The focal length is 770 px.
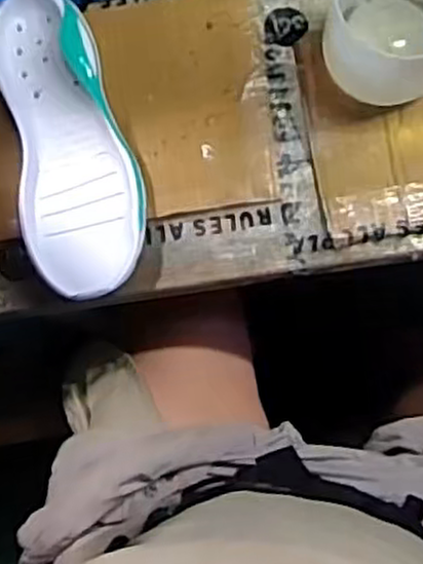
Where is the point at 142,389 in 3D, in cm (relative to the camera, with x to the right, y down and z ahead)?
(-5.9, 9.1, 65.9)

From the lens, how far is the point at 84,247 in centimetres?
55.4

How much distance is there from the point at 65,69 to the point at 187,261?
168 millimetres

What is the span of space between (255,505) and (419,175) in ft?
0.88

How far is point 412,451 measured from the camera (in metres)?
0.67

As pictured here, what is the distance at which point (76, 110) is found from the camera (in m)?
0.56

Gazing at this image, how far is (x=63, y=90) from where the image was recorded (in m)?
0.57

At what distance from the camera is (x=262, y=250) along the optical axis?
0.57m

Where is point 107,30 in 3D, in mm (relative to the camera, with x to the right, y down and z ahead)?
(-81, -195, 591)

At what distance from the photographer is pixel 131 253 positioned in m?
0.55

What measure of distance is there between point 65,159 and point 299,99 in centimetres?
18.1

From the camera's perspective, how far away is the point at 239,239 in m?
0.57

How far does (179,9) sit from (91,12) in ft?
0.22

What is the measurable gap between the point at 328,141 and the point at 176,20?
15.3cm

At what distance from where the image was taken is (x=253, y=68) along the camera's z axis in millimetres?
584

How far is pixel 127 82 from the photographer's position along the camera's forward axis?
0.59 metres

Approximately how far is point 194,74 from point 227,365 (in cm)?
27.6

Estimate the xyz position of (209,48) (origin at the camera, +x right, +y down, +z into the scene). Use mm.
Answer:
(-1, -180, 589)
